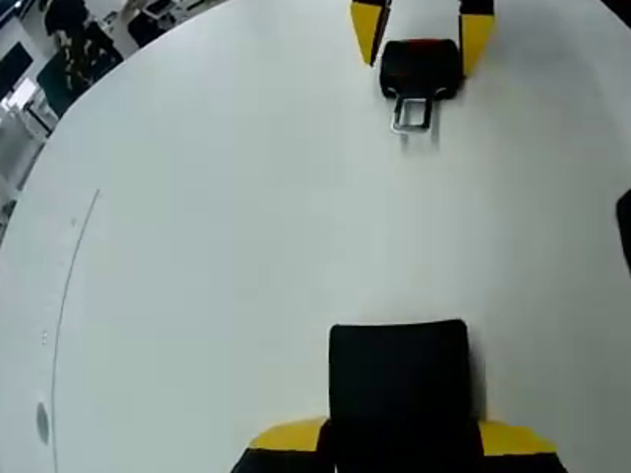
(1) How far away from the viewer does the spot at pixel (378, 166) sit in m? Reply in plain English.
Solution: The camera is separated from the spot at pixel (378, 166) by 0.180 m.
(2) How far away from the viewer does the spot at pixel (371, 240) sit in m? Reply in plain English.
Solution: The camera is separated from the spot at pixel (371, 240) by 0.160 m.
(3) How far away from the viewer does the spot at pixel (301, 110) sit in m? Reply in plain English.
Solution: The camera is separated from the spot at pixel (301, 110) by 0.228 m.
(4) How far away from the viewer does the spot at pixel (487, 284) sit in m? Reply in plain English.
Solution: The camera is separated from the spot at pixel (487, 284) by 0.130 m.
(5) How far away from the viewer does the spot at pixel (495, 130) sit in m? Reply in plain English.
Solution: The camera is separated from the spot at pixel (495, 130) by 0.164 m.
(6) How far away from the viewer does the spot at pixel (483, 373) sit in m? Reply in plain English.
Solution: The camera is separated from the spot at pixel (483, 373) by 0.114 m.
(7) Checking: how far is the spot at pixel (321, 22) from my camera right now in m? Reply in plain English.
Solution: The distance from the camera to the spot at pixel (321, 22) comes out to 0.299 m.
(8) What is the distance between the spot at pixel (487, 284) and the spot at pixel (301, 110), measured point to point in m? Reply in plain English.
Solution: In the real scene, the spot at pixel (487, 284) and the spot at pixel (301, 110) are separated by 0.172 m, point to point.
